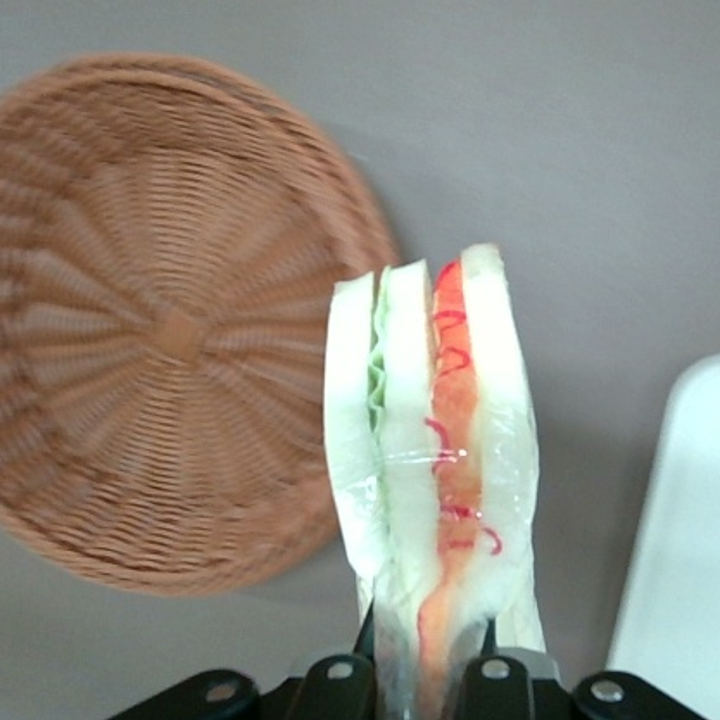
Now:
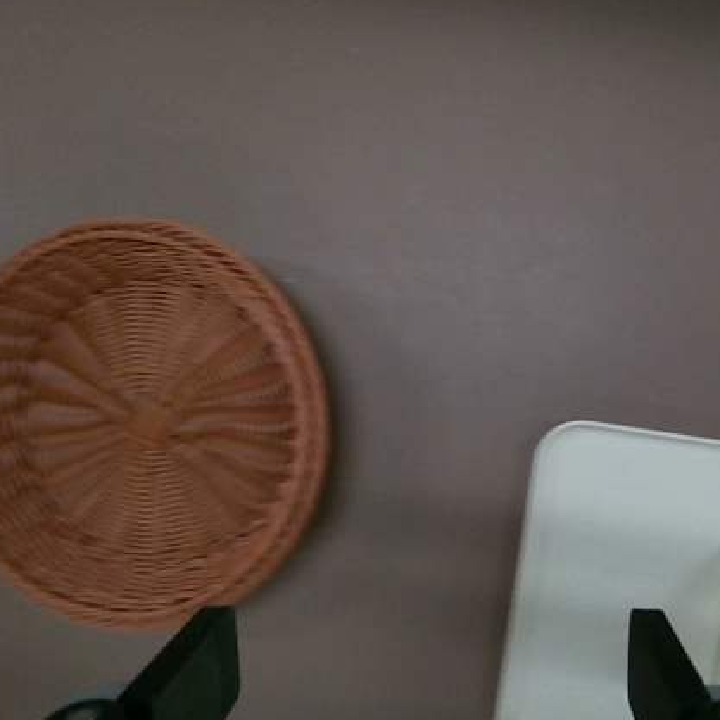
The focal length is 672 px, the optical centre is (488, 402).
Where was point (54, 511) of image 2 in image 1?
[60, 440]
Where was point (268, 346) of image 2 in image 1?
[330, 241]
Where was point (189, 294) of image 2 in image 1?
[227, 168]
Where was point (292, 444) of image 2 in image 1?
hidden
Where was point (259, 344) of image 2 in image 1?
[319, 238]
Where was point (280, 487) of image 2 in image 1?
hidden
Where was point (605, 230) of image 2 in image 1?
out of view
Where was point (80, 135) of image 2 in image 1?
out of view
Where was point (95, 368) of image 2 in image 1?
[108, 262]
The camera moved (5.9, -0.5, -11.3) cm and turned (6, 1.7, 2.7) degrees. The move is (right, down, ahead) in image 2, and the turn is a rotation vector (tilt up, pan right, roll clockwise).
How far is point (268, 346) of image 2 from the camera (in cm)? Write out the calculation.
In image 1: (330, 241)
Lens distortion: small
With the camera's turn undone = (330, 241) rotated by (-6, -1.7, -2.7) degrees = (306, 321)
Disparity in x = 306 − 268 = 38 px
Pixels from centre = 306 − 488 = -182 px
Depth = (focal length × move right − pixels from centre × move ahead) / disparity = (672 × 5.9 − (-182) × (-11.3)) / 38 = (3964.8 − 2056.6) / 38 = 1908.2 / 38 = 50.2 cm
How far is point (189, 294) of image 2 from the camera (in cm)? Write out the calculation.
In image 1: (227, 168)
Lens distortion: small
With the camera's turn undone = (227, 168) rotated by (-6, -1.7, -2.7) degrees = (203, 255)
Disparity in y = 255 − 294 = -39 px
Pixels from centre = 255 − 402 = -147 px
Depth = (focal length × move down − pixels from centre × move ahead) / disparity = (672 × (-0.5) − (-147) × (-11.3)) / (-39) = (-336 − 1661.1) / (-39) = -1997.1 / (-39) = 51.2 cm
